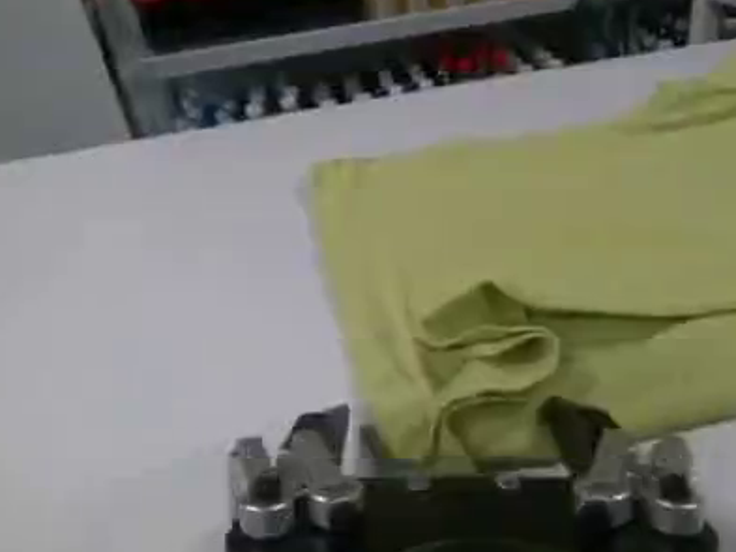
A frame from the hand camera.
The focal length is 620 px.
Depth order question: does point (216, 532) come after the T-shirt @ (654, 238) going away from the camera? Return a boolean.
False
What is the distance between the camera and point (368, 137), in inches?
It's about 20.0 inches away.
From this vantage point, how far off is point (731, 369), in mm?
236 millimetres from the camera.
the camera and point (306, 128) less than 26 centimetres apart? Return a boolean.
False
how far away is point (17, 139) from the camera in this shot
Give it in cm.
182.3 centimetres.
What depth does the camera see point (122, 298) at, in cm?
Estimated at 36.0 centimetres.
